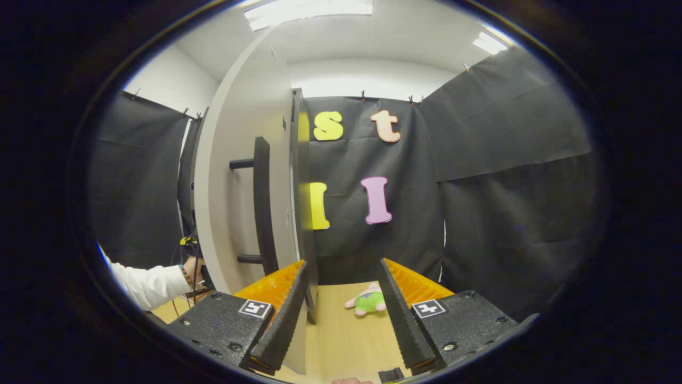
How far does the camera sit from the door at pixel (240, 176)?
15.5 cm

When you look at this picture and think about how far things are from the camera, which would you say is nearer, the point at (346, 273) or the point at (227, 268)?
The point at (227, 268)

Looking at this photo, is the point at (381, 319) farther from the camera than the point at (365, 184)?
No

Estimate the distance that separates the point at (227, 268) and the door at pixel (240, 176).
10.4 cm

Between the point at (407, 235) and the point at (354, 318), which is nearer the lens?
The point at (354, 318)

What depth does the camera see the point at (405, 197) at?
100.1 cm

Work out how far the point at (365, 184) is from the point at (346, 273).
65.2 cm

